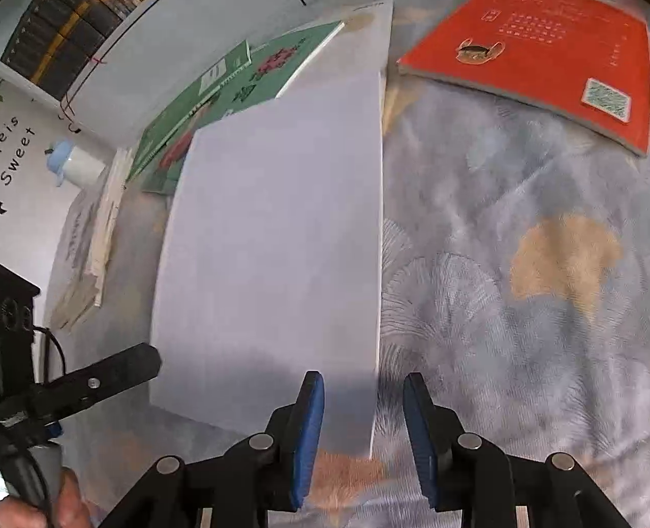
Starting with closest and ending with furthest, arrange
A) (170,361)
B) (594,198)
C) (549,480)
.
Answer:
(549,480)
(594,198)
(170,361)

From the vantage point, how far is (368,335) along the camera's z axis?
0.13 m

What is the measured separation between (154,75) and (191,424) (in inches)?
21.82

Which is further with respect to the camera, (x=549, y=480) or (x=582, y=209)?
(x=582, y=209)

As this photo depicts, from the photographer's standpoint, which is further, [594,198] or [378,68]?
[378,68]

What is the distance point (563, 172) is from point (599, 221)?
0.03 metres

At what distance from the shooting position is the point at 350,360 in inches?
5.02

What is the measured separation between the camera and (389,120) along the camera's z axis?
0.552 feet

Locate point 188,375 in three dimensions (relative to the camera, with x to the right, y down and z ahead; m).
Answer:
(-0.083, 0.064, 0.166)

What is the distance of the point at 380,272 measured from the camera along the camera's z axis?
0.14 meters

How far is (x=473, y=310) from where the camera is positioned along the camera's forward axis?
0.11m

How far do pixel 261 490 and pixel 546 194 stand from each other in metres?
0.15

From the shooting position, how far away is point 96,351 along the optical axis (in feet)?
0.84

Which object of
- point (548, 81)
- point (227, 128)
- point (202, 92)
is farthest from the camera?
point (202, 92)

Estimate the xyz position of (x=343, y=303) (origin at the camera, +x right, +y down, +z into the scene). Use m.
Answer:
(0.008, 0.017, 0.137)

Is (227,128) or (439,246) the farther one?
(227,128)

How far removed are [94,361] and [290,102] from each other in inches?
12.11

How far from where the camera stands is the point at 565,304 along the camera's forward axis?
9.4 centimetres

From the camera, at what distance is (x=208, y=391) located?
15.7 centimetres

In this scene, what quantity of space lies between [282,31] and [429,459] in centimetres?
44.1

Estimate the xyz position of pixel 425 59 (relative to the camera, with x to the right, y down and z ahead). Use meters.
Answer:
(0.061, -0.138, 0.168)

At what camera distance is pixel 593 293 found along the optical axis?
8.9 cm

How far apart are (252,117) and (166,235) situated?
10.5cm
